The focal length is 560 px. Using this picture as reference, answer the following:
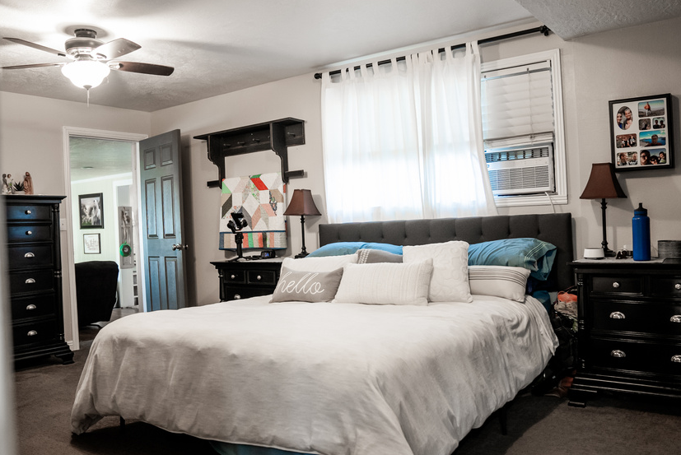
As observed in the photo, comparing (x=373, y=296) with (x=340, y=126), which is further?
(x=340, y=126)

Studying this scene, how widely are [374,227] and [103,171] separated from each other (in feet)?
22.2

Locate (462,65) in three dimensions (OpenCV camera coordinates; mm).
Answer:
(933, -1240, 4256)

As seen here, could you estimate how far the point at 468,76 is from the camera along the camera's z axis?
4.22m

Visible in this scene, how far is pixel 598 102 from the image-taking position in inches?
148

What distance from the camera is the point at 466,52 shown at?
422 centimetres

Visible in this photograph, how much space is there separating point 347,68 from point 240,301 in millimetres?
2298

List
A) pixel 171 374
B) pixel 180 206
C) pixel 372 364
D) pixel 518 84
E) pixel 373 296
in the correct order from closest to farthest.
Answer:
pixel 372 364
pixel 171 374
pixel 373 296
pixel 518 84
pixel 180 206

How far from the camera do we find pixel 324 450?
2.05 metres

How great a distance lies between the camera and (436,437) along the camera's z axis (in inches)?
83.9

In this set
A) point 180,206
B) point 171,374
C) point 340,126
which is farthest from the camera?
point 180,206

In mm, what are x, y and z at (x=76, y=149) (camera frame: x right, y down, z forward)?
(-3597, -1065, 7708)

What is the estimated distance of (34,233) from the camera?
194 inches

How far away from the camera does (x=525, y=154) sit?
4.08m

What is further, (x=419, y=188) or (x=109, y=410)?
(x=419, y=188)

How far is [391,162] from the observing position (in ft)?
15.3

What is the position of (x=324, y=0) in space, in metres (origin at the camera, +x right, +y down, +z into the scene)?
(-0.10, -1.44, 3.56)

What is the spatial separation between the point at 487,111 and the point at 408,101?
662mm

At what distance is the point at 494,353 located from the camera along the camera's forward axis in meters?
2.73

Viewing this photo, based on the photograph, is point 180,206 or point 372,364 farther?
point 180,206

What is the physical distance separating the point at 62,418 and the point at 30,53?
2755 mm

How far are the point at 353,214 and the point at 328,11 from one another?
1.76m

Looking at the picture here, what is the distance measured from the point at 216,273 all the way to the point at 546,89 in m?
3.74
